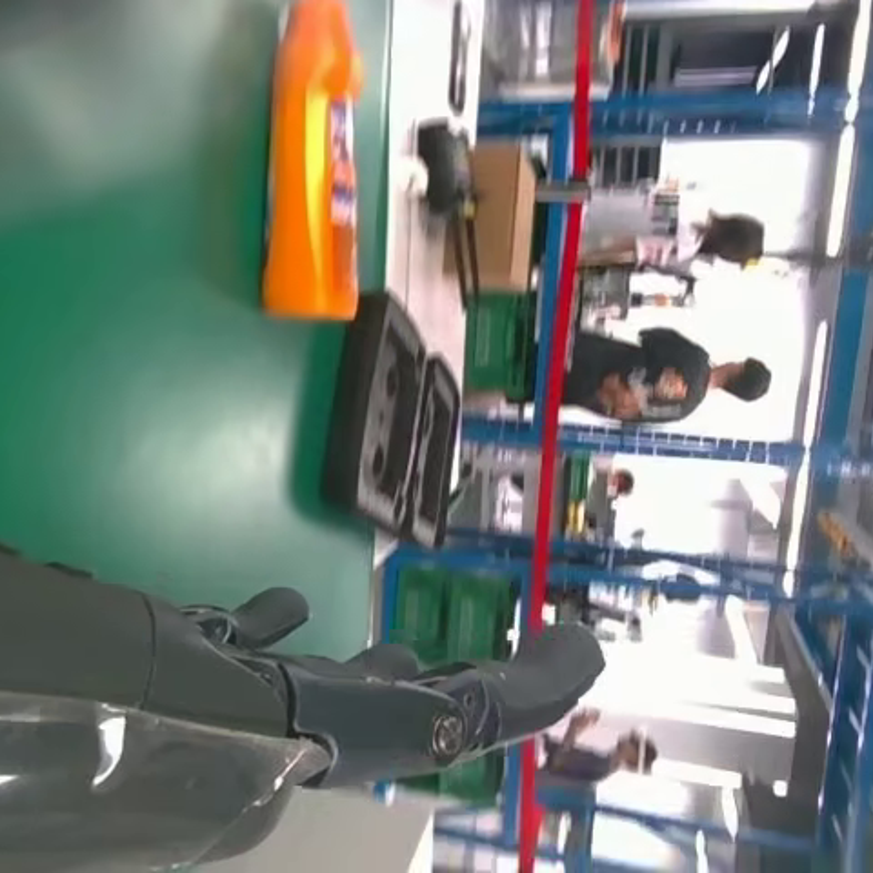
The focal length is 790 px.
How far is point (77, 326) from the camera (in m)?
0.48
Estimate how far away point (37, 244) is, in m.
0.43
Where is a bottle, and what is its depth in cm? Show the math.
Position in the image: (310, 255)
Edge pixels: (272, 159), (354, 160)
Span in pixels = √((354 - 272)² + (160 - 159)²) = 82 px
Real span ≈ 7.1 cm
Depth = focal length × real span / span in pixels = 790 × 7.1 / 82 = 68.4 cm
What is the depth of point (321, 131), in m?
0.64
